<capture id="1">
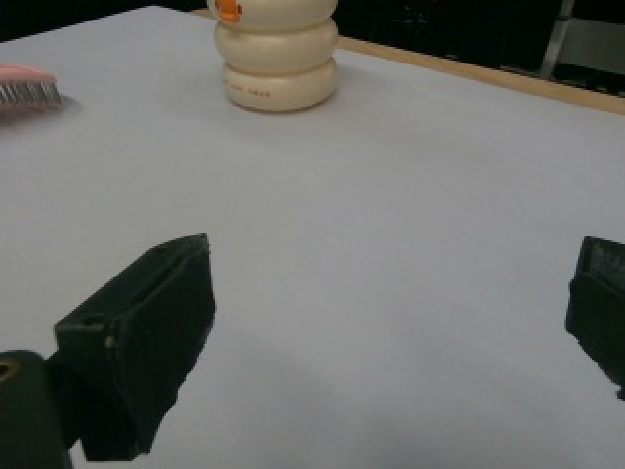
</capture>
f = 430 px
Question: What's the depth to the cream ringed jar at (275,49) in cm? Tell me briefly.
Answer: Depth: 32.3 centimetres.

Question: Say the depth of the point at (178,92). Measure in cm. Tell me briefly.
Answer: Close to 40.2 centimetres.

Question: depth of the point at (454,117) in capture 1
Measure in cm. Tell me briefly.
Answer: 34.4 centimetres, roughly.

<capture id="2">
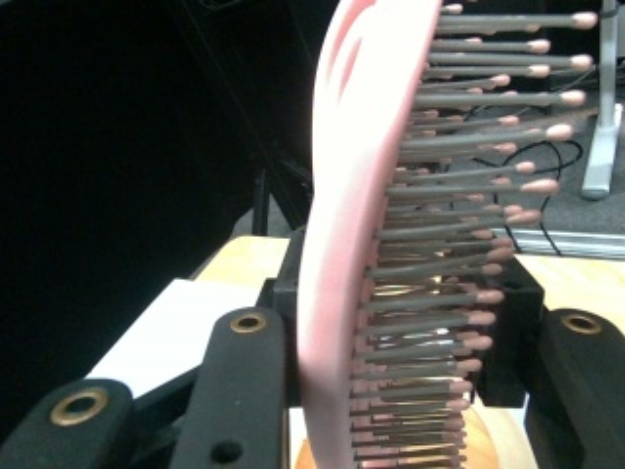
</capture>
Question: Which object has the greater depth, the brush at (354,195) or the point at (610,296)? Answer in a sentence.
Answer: The more distant is the point at (610,296).

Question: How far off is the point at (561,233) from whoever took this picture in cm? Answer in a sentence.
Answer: The depth is 109.1 centimetres.

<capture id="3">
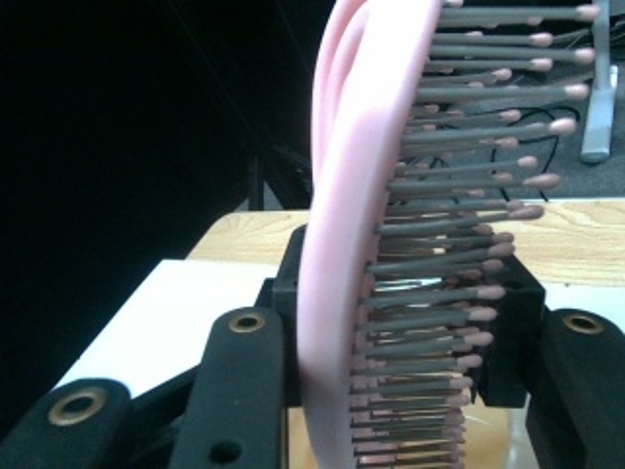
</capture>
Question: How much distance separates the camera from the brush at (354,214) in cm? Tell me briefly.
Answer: Roughly 6.0 centimetres from the viewpoint.

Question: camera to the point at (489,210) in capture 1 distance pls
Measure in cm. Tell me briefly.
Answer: Maybe 25.3 centimetres.

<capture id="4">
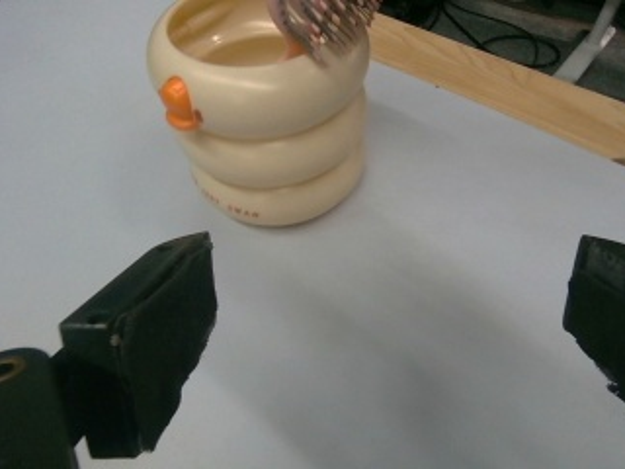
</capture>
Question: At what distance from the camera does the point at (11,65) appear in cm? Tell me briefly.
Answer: Around 35.6 centimetres.

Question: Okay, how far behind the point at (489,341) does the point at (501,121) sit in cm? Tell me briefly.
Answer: Close to 8.8 centimetres.

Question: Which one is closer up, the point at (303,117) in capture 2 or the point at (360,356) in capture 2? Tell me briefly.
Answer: The point at (360,356) in capture 2.

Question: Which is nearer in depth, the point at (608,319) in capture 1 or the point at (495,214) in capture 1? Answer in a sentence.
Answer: I'd say the point at (608,319) in capture 1.

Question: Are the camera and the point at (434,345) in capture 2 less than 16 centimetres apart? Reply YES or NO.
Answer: YES

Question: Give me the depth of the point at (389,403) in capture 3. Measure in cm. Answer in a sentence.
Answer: I'd say 7.9 centimetres.

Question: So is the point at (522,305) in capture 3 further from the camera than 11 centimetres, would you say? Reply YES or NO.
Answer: NO

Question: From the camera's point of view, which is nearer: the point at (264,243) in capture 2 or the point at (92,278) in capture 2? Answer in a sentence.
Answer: The point at (264,243) in capture 2 is nearer the lens.

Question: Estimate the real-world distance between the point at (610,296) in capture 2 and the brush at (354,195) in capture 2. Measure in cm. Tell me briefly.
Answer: 31.5 centimetres

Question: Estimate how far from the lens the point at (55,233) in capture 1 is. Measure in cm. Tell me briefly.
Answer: 25.6 centimetres or so.

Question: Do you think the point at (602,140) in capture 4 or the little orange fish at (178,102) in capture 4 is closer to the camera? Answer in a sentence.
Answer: The little orange fish at (178,102) in capture 4 is in front.

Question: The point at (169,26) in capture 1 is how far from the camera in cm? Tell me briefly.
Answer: 56.3 centimetres from the camera.

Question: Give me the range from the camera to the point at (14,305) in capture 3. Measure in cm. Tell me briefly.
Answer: 94.9 centimetres.

